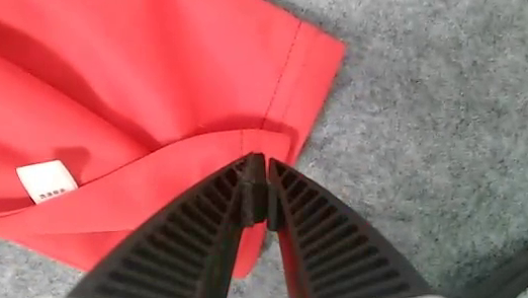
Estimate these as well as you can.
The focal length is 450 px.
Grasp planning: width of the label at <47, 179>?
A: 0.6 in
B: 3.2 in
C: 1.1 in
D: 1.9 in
A
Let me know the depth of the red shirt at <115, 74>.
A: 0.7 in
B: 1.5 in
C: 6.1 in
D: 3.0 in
C
